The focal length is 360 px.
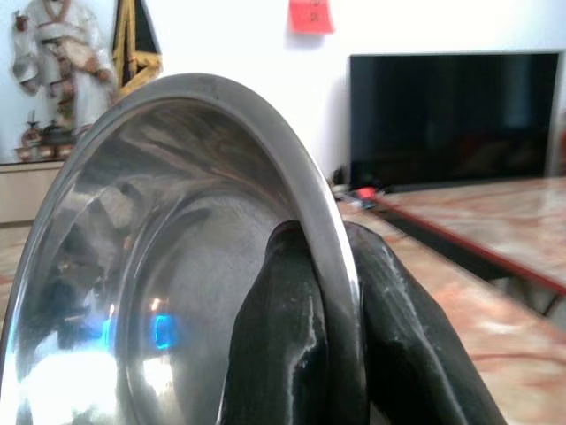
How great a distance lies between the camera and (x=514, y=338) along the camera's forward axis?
0.398 metres

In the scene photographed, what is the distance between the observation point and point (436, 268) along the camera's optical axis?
58.6 centimetres

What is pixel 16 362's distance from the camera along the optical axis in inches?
5.81

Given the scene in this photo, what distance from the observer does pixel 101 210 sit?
0.157 meters

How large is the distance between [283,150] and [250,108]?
0.63 inches

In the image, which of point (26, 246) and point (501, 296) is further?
point (501, 296)

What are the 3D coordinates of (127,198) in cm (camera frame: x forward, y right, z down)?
(15.5, -6.7, -0.5)

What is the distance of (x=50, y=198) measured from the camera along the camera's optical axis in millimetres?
152

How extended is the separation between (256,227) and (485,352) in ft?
1.213

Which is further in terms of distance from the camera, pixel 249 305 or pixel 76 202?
pixel 76 202

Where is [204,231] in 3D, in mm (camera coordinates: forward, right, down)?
(144, -31, 9)

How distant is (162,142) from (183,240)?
0.044 m

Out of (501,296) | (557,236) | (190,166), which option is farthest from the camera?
(557,236)

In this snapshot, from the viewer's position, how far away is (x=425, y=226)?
0.843m

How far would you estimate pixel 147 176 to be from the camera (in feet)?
0.484

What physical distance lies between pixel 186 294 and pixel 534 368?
1.239 ft

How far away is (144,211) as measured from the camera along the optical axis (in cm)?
15.6
